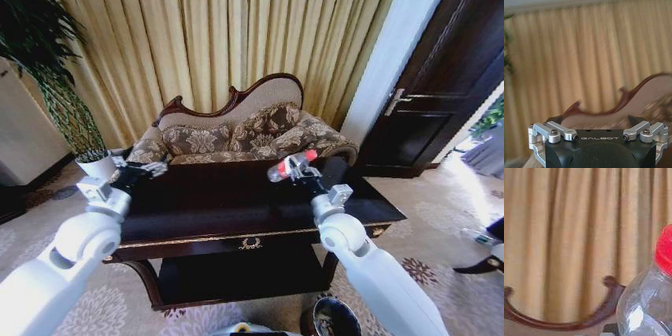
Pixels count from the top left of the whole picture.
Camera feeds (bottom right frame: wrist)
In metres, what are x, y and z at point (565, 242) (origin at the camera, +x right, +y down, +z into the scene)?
(-0.152, -0.068, 2.291)

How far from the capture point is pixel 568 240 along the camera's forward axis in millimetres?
2286

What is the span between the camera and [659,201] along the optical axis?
2.215m

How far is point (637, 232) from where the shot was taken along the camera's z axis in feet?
7.109

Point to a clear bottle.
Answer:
(664,297)

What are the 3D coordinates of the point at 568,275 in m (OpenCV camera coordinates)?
(-0.134, 0.171, 2.260)

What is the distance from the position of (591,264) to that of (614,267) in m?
0.169

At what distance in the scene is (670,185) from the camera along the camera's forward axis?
220.4cm

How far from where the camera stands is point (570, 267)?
2.259m

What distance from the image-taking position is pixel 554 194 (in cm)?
230.5

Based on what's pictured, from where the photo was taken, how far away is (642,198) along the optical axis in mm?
2200

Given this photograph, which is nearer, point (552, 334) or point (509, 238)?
point (552, 334)

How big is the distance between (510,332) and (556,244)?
0.808 m

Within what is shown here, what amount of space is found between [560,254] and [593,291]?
1.171 ft

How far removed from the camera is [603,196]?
2.256 metres

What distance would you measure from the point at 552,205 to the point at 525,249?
0.370m
